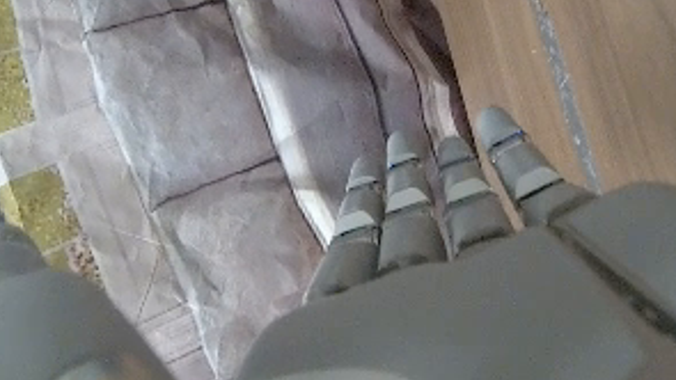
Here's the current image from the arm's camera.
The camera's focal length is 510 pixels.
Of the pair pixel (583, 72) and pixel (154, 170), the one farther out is pixel (154, 170).
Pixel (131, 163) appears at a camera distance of 54.1 centimetres.
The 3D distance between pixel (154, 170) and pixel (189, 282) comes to 11.4 centimetres.
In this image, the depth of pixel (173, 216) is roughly 55.9 centimetres.
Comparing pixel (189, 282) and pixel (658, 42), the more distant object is pixel (189, 282).
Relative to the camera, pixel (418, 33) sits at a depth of 56.5 centimetres.
